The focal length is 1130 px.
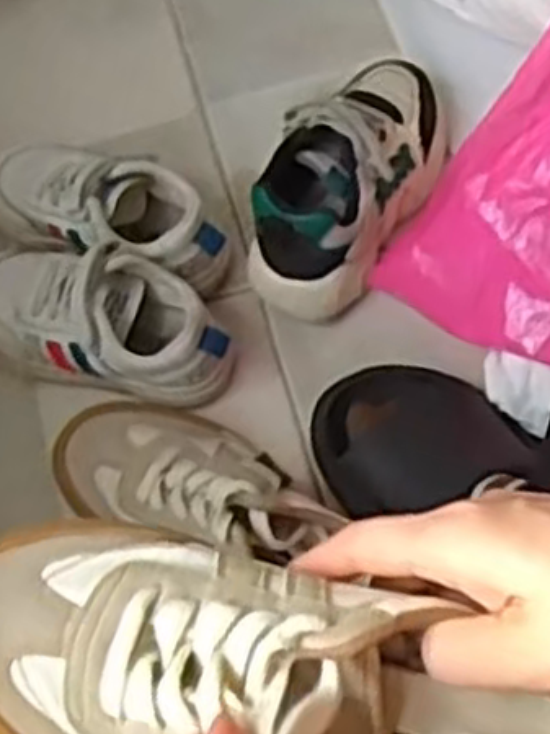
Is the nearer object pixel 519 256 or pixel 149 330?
pixel 519 256

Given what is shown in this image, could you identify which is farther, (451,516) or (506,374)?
(506,374)

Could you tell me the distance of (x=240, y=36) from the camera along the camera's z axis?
0.805 m

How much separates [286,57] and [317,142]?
0.142 meters

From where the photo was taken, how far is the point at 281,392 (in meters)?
0.694

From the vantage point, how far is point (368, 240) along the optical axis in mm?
680

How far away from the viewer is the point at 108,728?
0.340 metres

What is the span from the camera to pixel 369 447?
64.1 centimetres

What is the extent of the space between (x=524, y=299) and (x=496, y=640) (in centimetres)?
35.0

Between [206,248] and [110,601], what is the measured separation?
14.64 inches

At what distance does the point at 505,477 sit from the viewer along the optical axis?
0.586 m

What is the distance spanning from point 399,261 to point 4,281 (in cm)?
24.6

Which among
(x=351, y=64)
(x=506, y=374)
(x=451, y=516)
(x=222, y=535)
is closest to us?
(x=451, y=516)

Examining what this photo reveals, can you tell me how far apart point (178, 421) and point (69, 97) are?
272 millimetres

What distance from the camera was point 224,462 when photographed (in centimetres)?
63.5

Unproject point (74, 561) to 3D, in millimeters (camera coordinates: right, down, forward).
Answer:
(-65, 62, 367)

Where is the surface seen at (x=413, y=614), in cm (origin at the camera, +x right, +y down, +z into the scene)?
(3.9, 6.9, 32.2)

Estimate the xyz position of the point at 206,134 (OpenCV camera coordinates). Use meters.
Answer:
(-0.048, -0.163, 0.778)

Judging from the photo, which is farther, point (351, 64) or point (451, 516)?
point (351, 64)

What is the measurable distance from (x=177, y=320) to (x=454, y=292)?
17.0 centimetres

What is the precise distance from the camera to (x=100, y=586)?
359mm

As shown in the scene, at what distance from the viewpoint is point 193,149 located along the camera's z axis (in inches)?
30.45

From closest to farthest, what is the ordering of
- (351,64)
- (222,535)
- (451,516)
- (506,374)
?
(451,516) < (222,535) < (506,374) < (351,64)
